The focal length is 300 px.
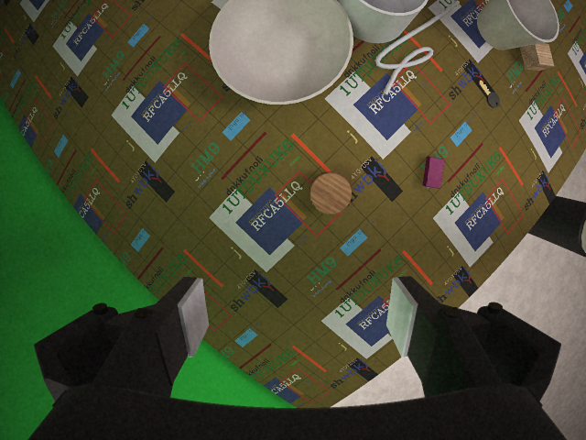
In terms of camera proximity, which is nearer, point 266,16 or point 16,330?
point 16,330

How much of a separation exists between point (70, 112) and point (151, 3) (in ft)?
0.616

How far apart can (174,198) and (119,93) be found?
16.0 centimetres

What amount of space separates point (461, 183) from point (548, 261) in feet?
4.299

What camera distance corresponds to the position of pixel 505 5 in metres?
0.202

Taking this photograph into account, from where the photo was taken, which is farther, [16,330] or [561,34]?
[561,34]

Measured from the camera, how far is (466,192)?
1.071ft

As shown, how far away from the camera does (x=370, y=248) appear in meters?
0.344

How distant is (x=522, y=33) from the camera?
21.1 cm

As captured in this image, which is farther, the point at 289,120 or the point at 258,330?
the point at 258,330

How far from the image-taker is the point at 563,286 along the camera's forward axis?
3.581ft

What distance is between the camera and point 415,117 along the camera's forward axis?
0.311m

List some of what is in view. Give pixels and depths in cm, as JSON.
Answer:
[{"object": "bowl", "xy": [280, 48], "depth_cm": 29.5}, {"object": "cup", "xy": [509, 28], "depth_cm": 22.2}, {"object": "block", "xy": [433, 172], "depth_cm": 31.2}, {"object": "key", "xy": [490, 95], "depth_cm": 29.7}, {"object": "cylinder", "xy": [330, 192], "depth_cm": 31.0}]

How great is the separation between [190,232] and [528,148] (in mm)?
467

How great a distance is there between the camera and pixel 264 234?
0.344 m

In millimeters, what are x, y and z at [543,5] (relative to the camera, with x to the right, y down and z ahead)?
(309, -264, 200)

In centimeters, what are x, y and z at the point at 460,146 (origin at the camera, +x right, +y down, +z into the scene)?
(20.5, -9.0, 31.5)

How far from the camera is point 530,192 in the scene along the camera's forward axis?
32.3 centimetres
